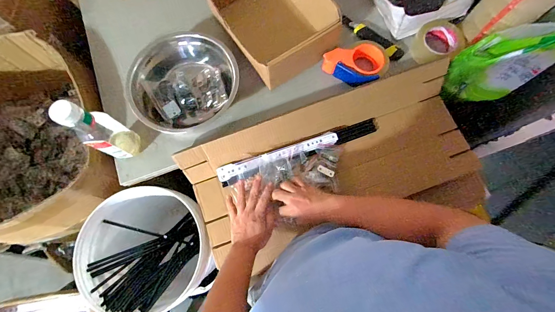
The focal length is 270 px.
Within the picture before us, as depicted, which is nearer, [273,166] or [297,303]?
[297,303]

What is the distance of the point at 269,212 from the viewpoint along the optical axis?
22.92 inches

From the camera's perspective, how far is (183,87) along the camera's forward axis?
25.58 inches

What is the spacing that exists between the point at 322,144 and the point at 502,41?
0.451m

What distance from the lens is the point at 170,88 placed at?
634 millimetres

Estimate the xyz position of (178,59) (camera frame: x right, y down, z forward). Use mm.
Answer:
(-244, -237, 660)

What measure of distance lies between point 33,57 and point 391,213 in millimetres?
981

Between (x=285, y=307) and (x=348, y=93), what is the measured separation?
0.542m

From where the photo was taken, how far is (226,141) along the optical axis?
635 mm

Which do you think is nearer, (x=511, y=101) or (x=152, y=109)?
(x=152, y=109)

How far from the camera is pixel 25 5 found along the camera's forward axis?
2.264 ft

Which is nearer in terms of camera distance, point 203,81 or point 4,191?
point 203,81

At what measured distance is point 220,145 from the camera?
24.86 inches

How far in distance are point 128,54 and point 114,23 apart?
110 mm

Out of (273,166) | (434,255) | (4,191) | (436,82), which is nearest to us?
(434,255)

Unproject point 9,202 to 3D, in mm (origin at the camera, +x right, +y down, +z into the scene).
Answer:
(-781, 134, 782)

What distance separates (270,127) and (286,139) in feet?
0.167

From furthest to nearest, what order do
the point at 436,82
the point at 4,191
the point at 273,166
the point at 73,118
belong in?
the point at 4,191
the point at 436,82
the point at 273,166
the point at 73,118

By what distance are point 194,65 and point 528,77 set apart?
0.829 metres

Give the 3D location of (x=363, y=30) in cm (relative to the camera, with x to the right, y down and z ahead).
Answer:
(22.8, -33.2, 70.8)

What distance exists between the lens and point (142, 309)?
0.635 meters

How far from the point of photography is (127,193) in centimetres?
64.5

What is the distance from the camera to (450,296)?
0.764ft
